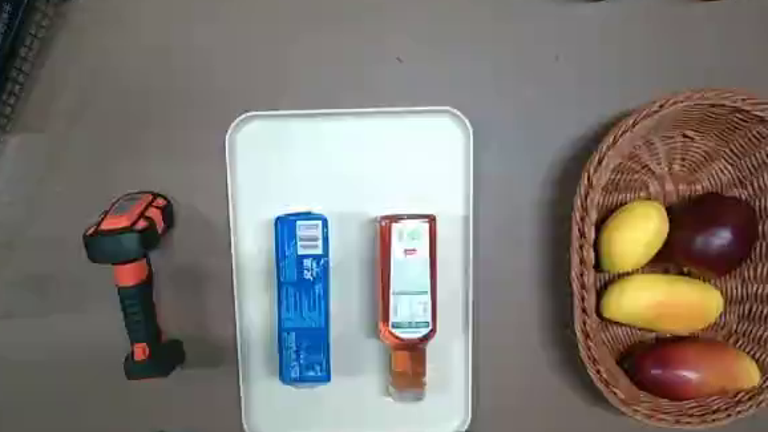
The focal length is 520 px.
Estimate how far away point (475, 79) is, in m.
0.55
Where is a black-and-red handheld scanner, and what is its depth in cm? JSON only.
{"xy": [132, 226], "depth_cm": 49.1}
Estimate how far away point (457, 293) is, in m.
0.58
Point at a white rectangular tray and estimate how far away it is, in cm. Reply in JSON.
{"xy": [352, 166], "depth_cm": 55.9}
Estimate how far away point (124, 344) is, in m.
0.59
